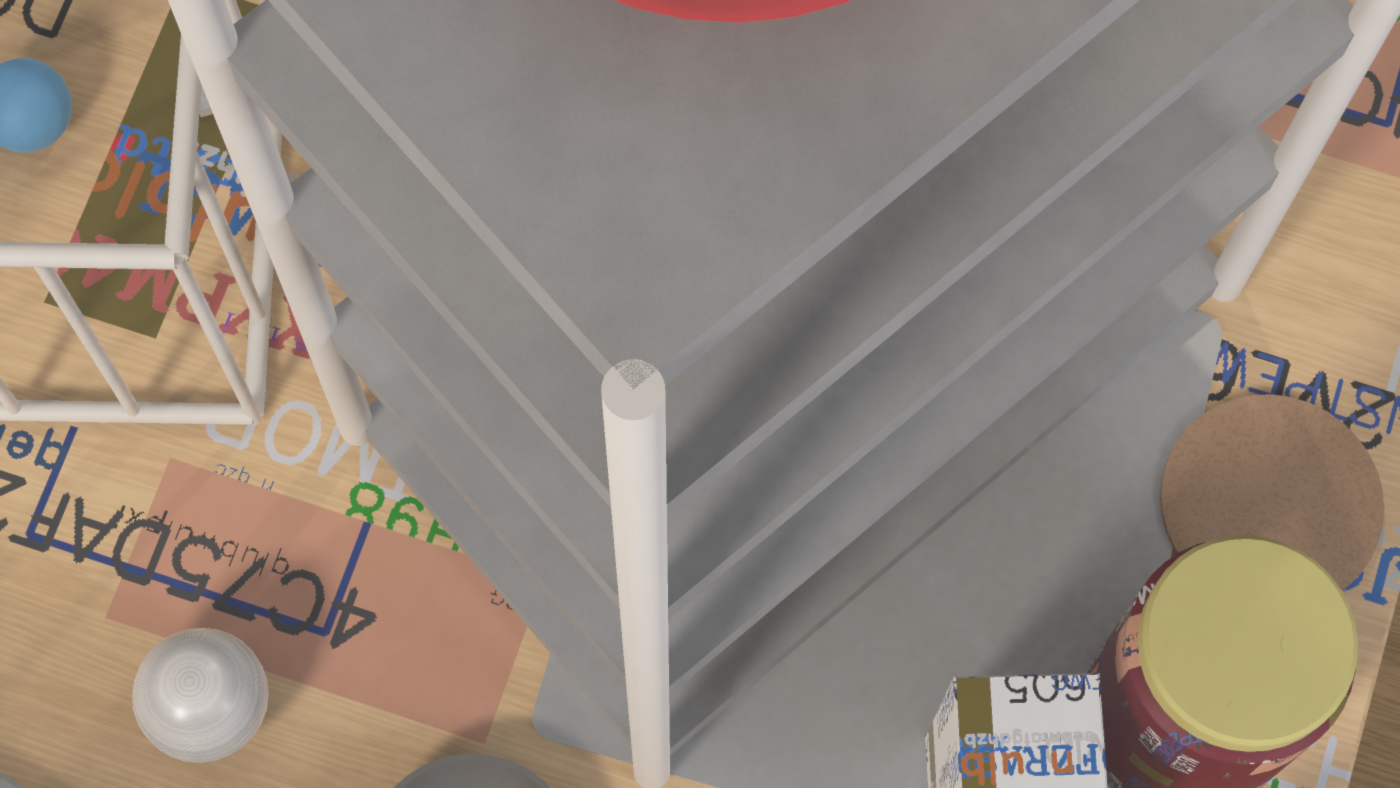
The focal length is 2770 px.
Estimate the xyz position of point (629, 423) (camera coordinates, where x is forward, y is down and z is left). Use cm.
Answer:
(67.9, 0.7, 1.7)

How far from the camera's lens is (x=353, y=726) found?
3.929 feet

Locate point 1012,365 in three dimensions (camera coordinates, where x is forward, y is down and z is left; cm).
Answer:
(109.4, -1.1, -12.3)

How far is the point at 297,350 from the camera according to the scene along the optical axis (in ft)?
4.099

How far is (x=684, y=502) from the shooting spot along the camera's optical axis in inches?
32.27

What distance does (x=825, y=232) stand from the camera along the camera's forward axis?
0.692 meters

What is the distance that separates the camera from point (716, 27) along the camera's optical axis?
0.709 meters

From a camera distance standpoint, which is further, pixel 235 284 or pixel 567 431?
pixel 235 284

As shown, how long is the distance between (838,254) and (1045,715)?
0.306 metres

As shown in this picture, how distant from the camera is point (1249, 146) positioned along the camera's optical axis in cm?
112.3

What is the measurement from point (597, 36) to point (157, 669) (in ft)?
1.734

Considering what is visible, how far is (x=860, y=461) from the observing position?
1081mm

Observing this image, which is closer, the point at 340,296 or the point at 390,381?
the point at 390,381

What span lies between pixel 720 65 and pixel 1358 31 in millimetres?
371

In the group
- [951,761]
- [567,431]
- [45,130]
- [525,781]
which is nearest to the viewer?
[567,431]

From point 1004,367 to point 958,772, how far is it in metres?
0.160

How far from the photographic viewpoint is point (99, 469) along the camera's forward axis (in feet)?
4.041
